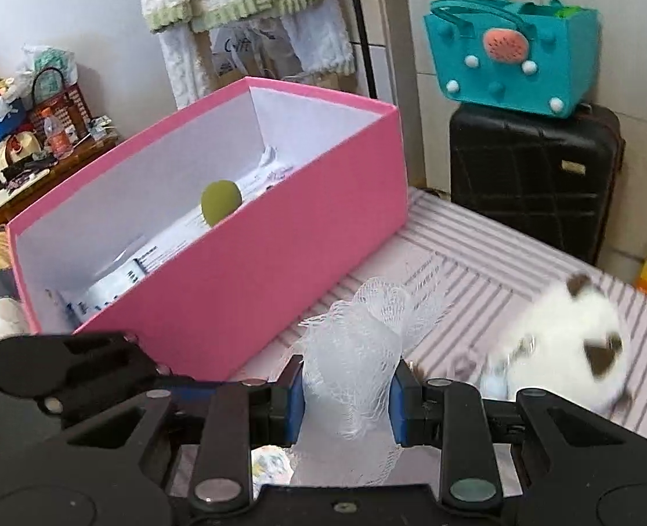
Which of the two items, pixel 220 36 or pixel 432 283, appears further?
pixel 220 36

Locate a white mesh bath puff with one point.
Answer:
[349, 365]

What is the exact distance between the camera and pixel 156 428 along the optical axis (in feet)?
0.249

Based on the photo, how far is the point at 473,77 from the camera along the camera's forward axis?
30.67 inches

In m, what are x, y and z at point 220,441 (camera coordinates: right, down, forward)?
(-0.019, 0.032, 0.072)

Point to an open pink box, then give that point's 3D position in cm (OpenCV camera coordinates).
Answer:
(262, 266), at (-3.8, 0.2, 27.2)

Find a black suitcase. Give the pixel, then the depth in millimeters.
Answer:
(535, 179), 781 millimeters

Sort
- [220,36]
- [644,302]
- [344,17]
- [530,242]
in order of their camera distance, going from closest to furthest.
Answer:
[644,302] → [530,242] → [344,17] → [220,36]

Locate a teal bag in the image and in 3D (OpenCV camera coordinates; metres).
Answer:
[512,63], at (0.350, -0.378, 0.699)

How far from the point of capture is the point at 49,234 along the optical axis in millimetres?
341

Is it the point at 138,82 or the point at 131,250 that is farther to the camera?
the point at 138,82

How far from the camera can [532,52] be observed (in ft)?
2.148

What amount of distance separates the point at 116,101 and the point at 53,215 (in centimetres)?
141.7

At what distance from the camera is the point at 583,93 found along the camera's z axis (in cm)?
69.9

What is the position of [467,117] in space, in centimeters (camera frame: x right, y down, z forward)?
(29.1, -29.9, 81.8)

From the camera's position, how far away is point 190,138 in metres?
0.414

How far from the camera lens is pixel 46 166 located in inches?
45.18

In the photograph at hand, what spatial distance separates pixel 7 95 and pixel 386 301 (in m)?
1.476

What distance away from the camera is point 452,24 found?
28.46 inches

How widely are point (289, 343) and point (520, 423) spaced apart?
23.8cm

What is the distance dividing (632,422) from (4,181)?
1.633 m
